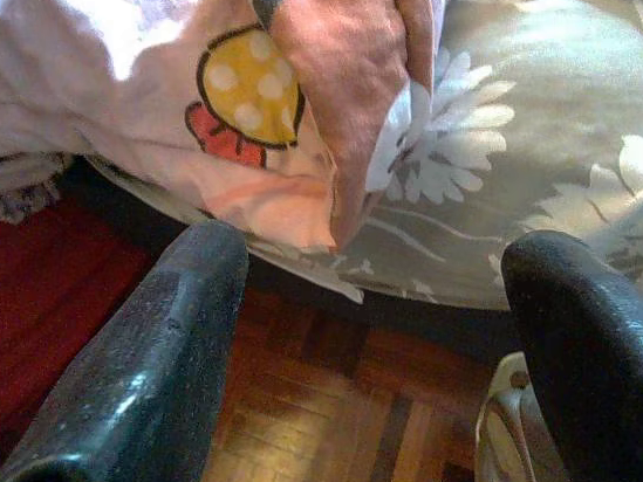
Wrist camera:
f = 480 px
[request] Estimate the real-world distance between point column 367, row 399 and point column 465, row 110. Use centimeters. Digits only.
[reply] 43.3
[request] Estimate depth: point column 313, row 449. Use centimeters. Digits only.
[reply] 57.7
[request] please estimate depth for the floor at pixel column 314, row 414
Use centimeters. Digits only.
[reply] 59.4
